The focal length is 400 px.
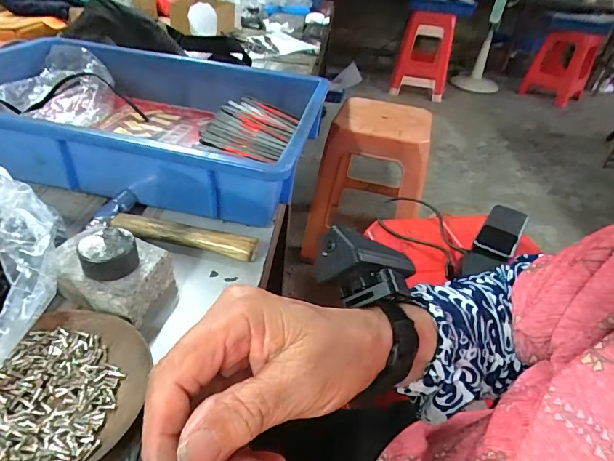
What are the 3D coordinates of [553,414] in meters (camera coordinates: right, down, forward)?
(0.119, 0.088, 0.195)

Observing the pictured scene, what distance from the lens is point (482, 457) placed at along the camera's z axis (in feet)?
0.712

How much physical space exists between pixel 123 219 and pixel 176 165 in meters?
0.070

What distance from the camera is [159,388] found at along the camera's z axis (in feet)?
0.488

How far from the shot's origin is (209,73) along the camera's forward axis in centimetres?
57.3

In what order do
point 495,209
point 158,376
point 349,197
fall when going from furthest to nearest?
point 349,197 → point 495,209 → point 158,376

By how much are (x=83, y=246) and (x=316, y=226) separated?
105.3 cm

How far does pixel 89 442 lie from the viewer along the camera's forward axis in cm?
21.3

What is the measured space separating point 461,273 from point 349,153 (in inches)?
27.39

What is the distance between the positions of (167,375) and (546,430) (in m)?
0.176

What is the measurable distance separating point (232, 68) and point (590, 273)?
0.509 meters

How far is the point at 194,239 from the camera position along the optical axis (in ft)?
1.175

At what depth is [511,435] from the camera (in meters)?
0.210

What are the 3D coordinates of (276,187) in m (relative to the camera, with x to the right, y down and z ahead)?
(-0.027, -0.037, 0.355)

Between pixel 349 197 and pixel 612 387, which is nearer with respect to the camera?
pixel 612 387

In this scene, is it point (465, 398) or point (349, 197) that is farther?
point (349, 197)

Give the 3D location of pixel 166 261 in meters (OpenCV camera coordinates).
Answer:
(-0.110, 0.024, 0.316)

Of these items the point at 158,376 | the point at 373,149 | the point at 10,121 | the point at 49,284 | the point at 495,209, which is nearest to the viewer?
the point at 158,376

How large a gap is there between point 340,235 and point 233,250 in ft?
0.482

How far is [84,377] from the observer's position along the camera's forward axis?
24.5 cm

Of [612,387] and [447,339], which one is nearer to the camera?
[612,387]

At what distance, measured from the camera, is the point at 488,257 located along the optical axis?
550mm

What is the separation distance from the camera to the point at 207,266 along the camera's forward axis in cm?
35.0
